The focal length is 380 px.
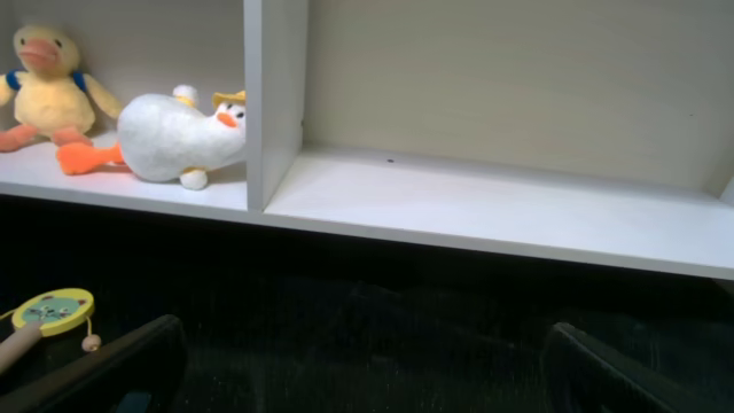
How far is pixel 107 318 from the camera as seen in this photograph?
0.313 metres

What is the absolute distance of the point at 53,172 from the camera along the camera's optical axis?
1.070 feet

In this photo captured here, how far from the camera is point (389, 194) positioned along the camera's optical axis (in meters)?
0.377

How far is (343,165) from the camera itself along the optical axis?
43.0cm

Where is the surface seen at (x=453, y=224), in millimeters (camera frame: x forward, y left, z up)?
(341, -80, -13)

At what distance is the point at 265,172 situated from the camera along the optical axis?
11.94 inches

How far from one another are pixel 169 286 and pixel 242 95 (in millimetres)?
192

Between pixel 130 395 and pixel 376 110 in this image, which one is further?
pixel 376 110

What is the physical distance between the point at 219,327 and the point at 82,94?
0.936 ft

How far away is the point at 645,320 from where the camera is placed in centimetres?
36.8

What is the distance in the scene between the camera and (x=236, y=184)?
0.344m

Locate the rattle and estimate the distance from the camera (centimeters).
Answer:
[52,312], 28.1 centimeters

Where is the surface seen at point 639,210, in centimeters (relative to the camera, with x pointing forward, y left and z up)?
(42.7, -31.5, 0.0)

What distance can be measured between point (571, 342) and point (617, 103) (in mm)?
490

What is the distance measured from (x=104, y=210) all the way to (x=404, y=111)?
39.3cm

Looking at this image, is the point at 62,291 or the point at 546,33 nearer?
the point at 62,291

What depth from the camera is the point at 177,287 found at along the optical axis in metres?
0.355

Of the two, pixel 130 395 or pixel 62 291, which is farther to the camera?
pixel 62 291
